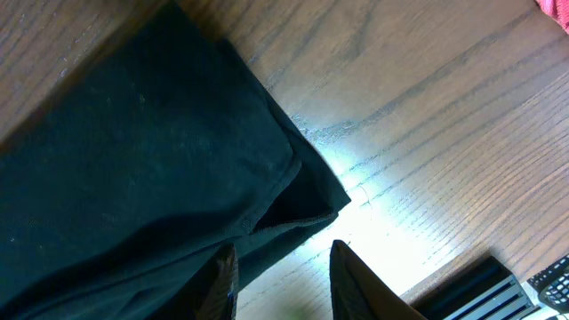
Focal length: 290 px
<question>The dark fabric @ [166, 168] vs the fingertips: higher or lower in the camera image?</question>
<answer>Higher.</answer>
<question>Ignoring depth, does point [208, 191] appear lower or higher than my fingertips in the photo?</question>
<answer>Higher.</answer>
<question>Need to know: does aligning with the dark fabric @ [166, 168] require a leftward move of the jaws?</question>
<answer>yes</answer>
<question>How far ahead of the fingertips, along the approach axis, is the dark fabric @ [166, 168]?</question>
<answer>About 70 mm.</answer>
